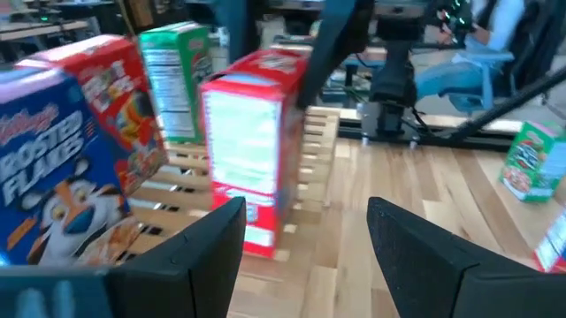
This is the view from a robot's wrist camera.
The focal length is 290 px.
Would the gripper have to move left or right to meet the blue cereal box near (69, 225)?
[1] left
[2] right
[1] left
Would the gripper have to move left or right to meet the red box near (101, 58)?
[1] right
[2] left
[2] left
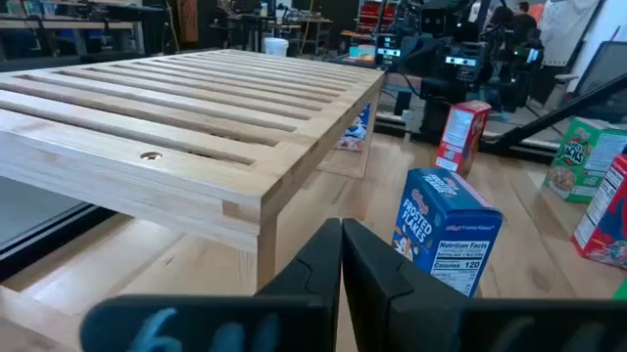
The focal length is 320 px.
Would the gripper have to move left or right to meet the blue cereal box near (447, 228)?
[1] left
[2] right
[2] right
